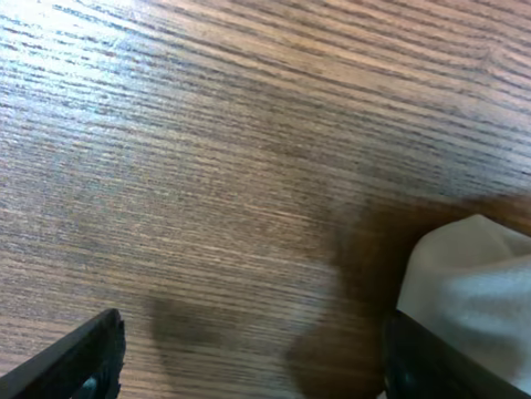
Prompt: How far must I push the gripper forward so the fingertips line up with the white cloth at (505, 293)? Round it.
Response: Approximately 2 cm

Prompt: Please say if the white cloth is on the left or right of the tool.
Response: Right

